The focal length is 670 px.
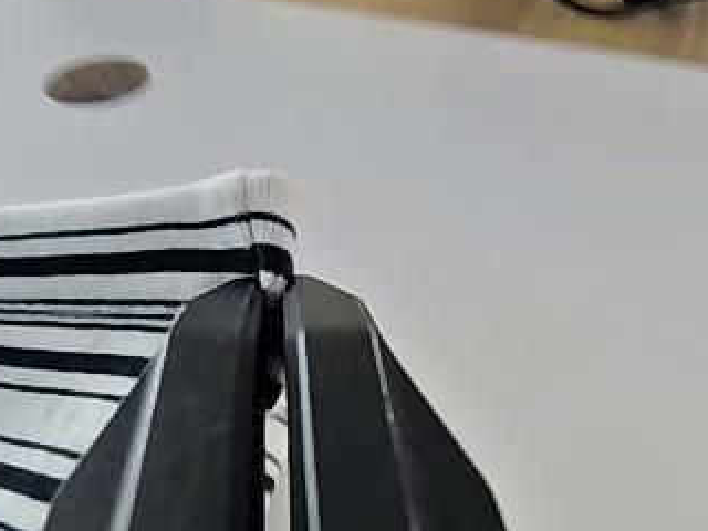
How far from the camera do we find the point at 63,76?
30.6 cm

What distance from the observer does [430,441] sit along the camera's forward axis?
0.07 m

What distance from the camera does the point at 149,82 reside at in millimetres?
302

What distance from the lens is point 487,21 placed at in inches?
14.46

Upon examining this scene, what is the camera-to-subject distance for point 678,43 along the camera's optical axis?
1.143 ft

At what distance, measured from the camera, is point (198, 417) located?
64 mm

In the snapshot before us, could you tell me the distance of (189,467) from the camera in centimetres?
6.0

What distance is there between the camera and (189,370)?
70mm

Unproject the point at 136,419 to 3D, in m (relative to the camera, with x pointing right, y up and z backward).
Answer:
(-0.022, -0.015, -0.065)

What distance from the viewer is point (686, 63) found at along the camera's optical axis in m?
0.34
